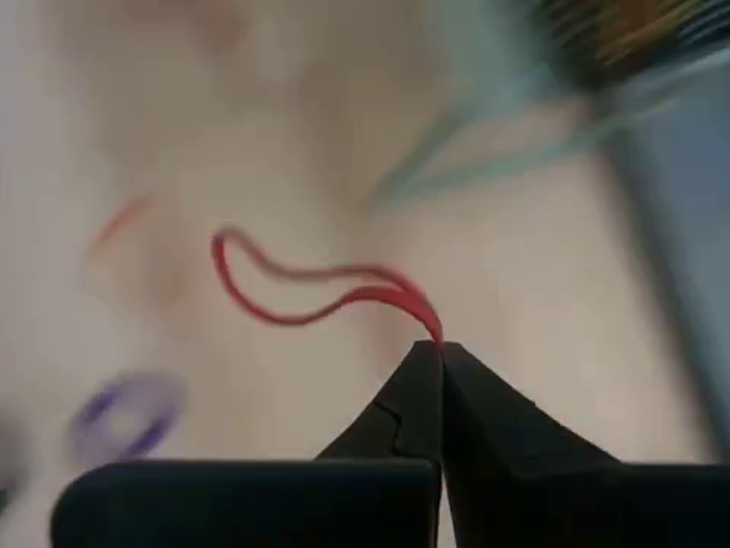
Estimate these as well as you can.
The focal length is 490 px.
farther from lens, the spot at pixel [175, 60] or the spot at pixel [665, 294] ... The spot at pixel [665, 294]
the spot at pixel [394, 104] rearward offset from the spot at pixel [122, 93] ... 6.3 centimetres
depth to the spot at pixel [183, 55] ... 35.1 centimetres
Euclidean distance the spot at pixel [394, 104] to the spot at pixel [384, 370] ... 21.1 centimetres
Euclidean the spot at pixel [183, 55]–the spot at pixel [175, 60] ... 0.7 centimetres
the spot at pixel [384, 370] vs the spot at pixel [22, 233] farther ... The spot at pixel [384, 370]
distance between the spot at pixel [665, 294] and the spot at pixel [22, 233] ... 51.8 centimetres
